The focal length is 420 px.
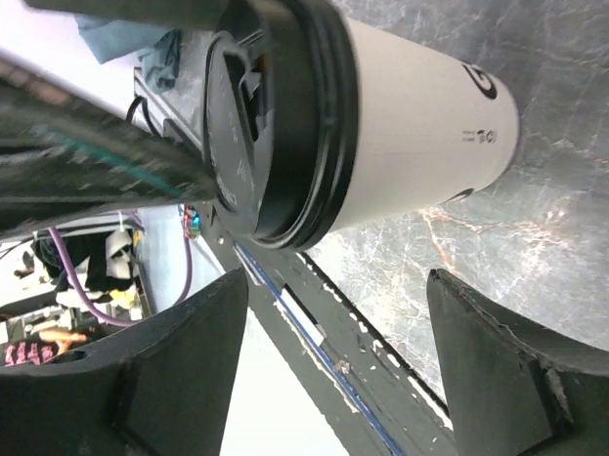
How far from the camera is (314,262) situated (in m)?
0.345

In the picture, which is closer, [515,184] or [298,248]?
[298,248]

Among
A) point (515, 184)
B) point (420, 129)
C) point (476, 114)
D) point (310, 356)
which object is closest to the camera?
point (420, 129)

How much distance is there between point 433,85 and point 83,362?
0.135 metres

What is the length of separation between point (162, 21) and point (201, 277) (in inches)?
18.13

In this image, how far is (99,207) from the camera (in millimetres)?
117

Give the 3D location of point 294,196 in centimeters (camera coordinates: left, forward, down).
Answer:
(0.3, 12.6, -0.9)

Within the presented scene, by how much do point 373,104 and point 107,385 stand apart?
100mm

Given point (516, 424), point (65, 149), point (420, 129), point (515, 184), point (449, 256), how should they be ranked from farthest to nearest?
point (449, 256) → point (515, 184) → point (420, 129) → point (65, 149) → point (516, 424)

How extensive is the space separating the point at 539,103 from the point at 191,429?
0.178 metres

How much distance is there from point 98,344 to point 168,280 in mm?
697

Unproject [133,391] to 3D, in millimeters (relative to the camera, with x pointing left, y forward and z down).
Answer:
(28, 71, 27)

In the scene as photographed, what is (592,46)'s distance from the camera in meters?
0.153

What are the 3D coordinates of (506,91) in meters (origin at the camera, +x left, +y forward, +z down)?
(-0.091, 0.181, -0.061)

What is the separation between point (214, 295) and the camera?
0.381ft

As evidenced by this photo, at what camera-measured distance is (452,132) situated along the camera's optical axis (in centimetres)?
15.2

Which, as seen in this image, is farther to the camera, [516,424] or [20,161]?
[20,161]

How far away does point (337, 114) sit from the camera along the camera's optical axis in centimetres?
11.8

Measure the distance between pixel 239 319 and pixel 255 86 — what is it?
72 mm

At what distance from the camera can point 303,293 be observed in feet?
1.208

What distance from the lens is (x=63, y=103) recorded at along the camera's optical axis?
0.301ft

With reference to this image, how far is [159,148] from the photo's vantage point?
0.104m

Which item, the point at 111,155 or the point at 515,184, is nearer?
the point at 111,155
